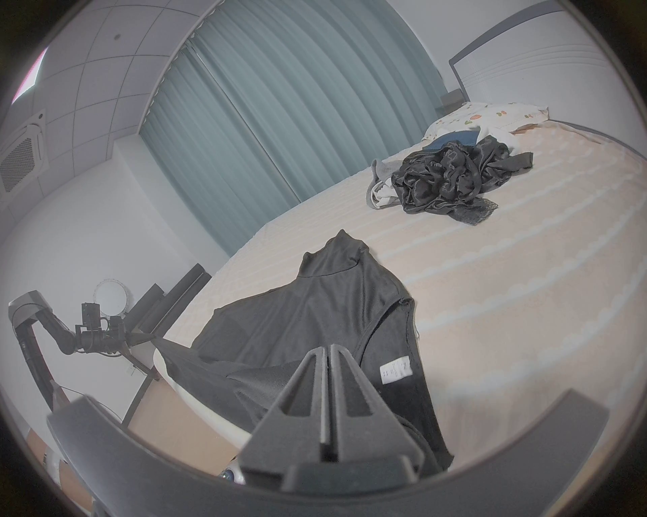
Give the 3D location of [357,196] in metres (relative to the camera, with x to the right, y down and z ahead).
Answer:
(0.141, -0.257, 0.695)

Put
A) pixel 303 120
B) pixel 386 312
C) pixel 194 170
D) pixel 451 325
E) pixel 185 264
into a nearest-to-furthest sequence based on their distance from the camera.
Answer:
pixel 451 325
pixel 386 312
pixel 303 120
pixel 194 170
pixel 185 264

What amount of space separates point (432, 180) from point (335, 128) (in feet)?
4.582

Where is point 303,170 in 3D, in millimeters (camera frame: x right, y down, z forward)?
(-196, -860, 1596)

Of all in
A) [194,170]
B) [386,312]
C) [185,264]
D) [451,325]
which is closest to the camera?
[451,325]

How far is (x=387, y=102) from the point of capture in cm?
107.1

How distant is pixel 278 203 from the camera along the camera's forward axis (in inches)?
73.97

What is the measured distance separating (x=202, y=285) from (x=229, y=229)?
879 mm

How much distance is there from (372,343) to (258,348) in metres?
0.206

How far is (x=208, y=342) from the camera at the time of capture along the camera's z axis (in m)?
0.400

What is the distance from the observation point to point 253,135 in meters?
1.453

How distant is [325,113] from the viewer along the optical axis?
123.5 centimetres

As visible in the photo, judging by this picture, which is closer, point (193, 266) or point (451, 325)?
point (451, 325)

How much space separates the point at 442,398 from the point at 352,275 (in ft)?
0.727

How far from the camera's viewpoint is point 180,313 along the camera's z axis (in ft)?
5.835

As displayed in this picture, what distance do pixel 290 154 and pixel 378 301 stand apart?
171.6 centimetres

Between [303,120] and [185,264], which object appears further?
[185,264]

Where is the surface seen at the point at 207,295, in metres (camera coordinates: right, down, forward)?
(-0.622, 0.199, 0.815)

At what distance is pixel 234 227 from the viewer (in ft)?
7.352

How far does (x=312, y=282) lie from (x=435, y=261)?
22.4 centimetres

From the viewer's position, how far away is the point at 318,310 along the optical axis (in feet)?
0.907

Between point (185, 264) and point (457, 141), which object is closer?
point (457, 141)

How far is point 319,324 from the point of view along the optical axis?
25.2 cm
